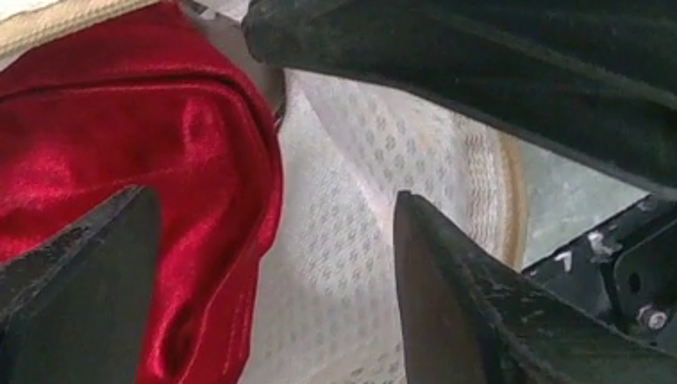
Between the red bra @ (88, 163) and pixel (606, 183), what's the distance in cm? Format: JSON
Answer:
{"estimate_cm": 24.8}
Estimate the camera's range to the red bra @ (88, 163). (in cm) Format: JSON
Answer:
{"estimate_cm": 18.3}
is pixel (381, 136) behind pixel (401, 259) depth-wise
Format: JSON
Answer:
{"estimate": true}
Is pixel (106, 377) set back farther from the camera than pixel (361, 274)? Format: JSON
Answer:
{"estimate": false}
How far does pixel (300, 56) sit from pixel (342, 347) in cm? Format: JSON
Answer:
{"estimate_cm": 8.4}
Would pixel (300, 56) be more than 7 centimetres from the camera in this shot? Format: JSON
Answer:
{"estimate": true}
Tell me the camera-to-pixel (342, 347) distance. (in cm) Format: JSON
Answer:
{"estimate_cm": 18.7}
